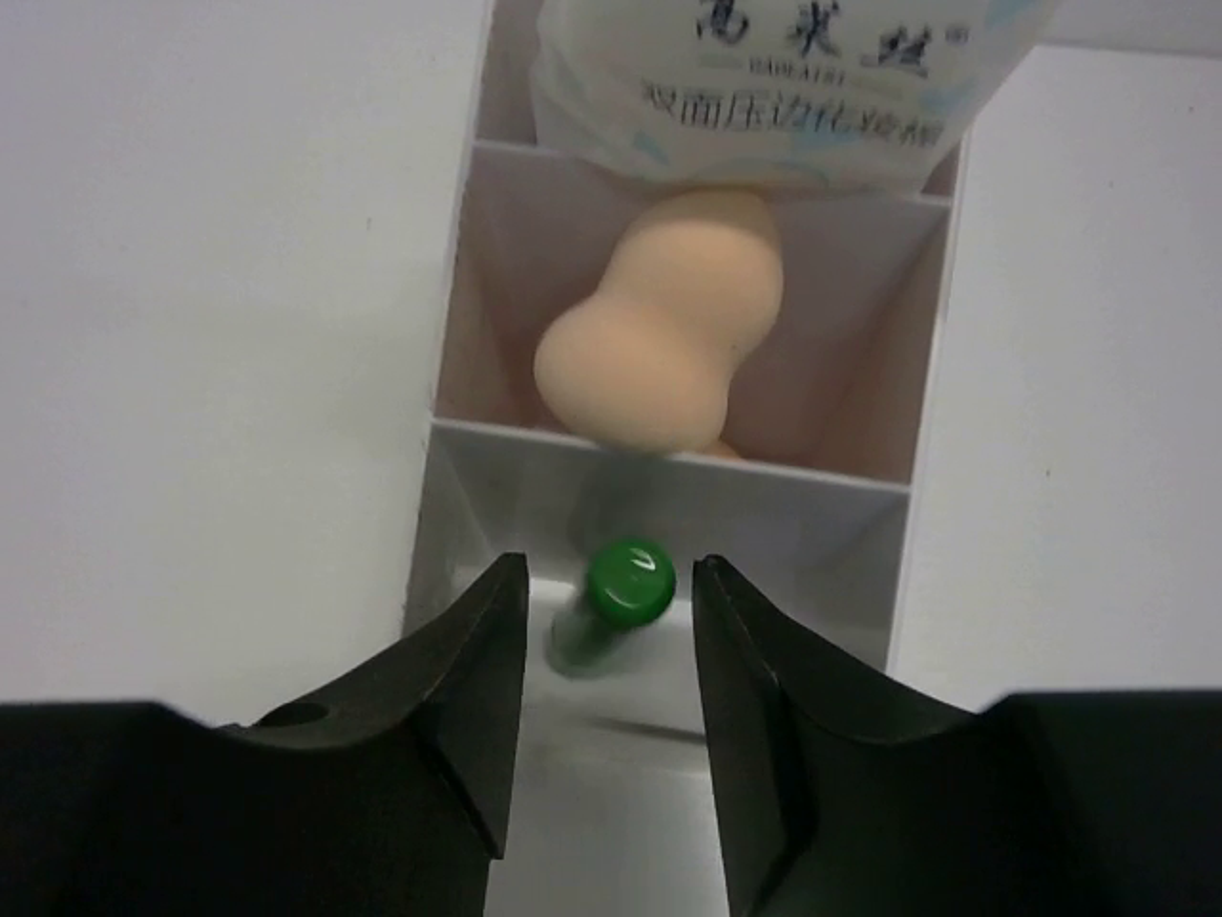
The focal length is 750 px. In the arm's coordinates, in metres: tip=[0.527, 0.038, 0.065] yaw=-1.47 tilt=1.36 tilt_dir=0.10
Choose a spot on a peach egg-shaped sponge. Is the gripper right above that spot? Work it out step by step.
Peach egg-shaped sponge: at (634, 367)
Spot straight below the gripper: (610, 577)
Gap right in the picture ~ 0.005 m
Gap up in the picture ~ 0.029 m
Picture right, in the arm's axes = (cos(yaw), sin(yaw)) = (cos(-1.47), sin(-1.47)) = (0.101, -0.995)
Picture up, in the arm's axes = (-sin(yaw), cos(yaw)) = (0.995, 0.101)
Move = gap right * picture right + gap up * picture up = 0.005 * (0.101, -0.995) + 0.029 * (0.995, 0.101) = (0.029, -0.002) m
Goal = tip + move = (0.527, 0.038) + (0.029, -0.002) = (0.556, 0.036) m
Length of the move = sqrt(0.029**2 + (-0.002)**2) = 0.029 m
Lined up (within 0.02 m)? 0.029 >= 0.02, so no
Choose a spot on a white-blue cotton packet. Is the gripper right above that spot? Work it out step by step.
White-blue cotton packet: at (825, 94)
Spot straight below the gripper: (610, 577)
Gap right in the picture ~ 0.034 m
Gap up in the picture ~ 0.052 m
Picture right, in the arm's axes = (cos(yaw), sin(yaw)) = (cos(-1.47), sin(-1.47)) = (0.101, -0.995)
Picture up, in the arm's axes = (-sin(yaw), cos(yaw)) = (0.995, 0.101)
Move = gap right * picture right + gap up * picture up = 0.034 * (0.101, -0.995) + 0.052 * (0.995, 0.101) = (0.055, -0.029) m
Goal = tip + move = (0.527, 0.038) + (0.055, -0.029) = (0.582, 0.009) m
Length of the move = sqrt(0.055**2 + (-0.029)**2) = 0.062 m
Lined up (within 0.02 m)? 0.062 >= 0.02, so no
